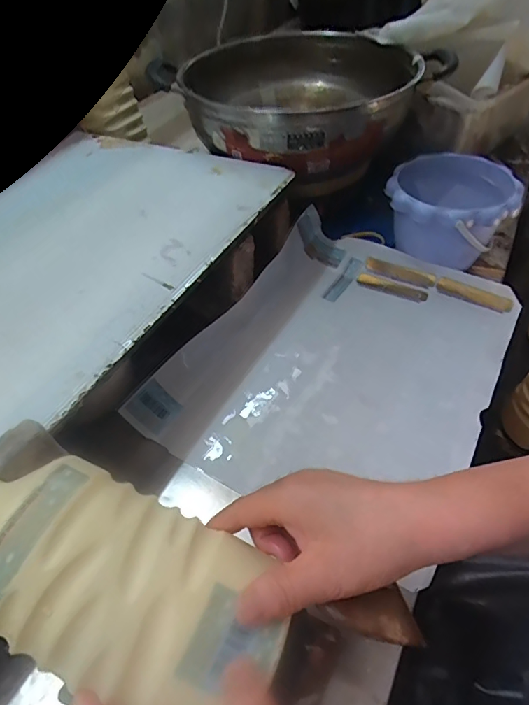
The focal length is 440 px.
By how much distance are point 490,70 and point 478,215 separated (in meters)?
0.26

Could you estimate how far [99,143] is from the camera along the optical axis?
0.65 meters

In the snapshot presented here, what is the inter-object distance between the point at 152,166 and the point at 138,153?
0.05m

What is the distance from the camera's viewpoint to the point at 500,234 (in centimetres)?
63.4

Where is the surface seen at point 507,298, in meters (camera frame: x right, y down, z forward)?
(0.298, -0.066, 0.540)

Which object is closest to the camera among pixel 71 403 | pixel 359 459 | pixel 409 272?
pixel 71 403

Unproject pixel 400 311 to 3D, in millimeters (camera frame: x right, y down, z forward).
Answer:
(171, -51, 553)

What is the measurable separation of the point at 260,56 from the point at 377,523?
26.63 inches

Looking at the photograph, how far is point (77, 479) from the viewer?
267 millimetres

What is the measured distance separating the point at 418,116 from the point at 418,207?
24.1cm

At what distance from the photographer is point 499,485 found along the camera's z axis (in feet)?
0.85

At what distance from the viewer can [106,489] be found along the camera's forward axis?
274 millimetres

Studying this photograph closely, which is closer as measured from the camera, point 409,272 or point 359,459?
point 359,459

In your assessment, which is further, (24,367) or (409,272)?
(409,272)

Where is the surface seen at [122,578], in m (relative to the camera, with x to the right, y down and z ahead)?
(-0.076, 0.121, 0.235)

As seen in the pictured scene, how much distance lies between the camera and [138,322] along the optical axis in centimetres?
38.8

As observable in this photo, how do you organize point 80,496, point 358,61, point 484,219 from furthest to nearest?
1. point 358,61
2. point 484,219
3. point 80,496

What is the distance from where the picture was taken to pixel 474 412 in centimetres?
45.5

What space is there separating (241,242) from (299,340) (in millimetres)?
131

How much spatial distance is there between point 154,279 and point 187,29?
1.00 meters

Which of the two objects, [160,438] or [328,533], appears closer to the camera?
[328,533]

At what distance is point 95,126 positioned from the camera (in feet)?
2.25

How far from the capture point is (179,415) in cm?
47.0
